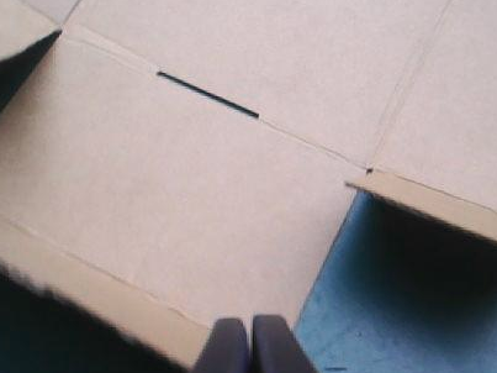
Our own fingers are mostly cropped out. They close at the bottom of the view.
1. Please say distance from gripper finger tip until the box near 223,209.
Around 16.9 cm.
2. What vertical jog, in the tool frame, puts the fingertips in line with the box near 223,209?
3.3 cm down.
